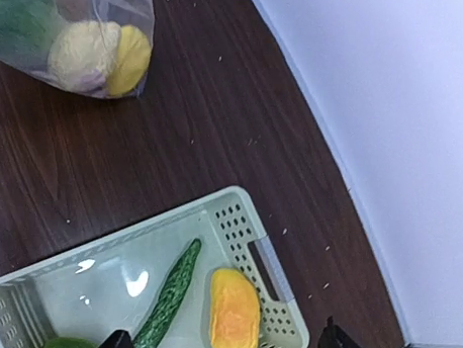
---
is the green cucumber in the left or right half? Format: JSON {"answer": "left"}
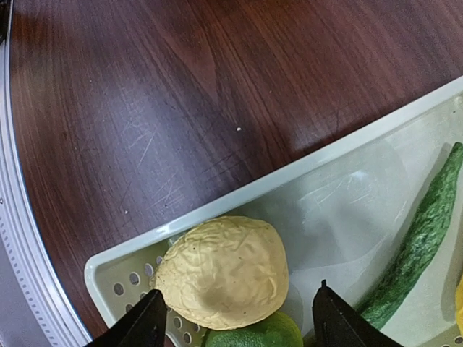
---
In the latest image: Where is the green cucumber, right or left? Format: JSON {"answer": "right"}
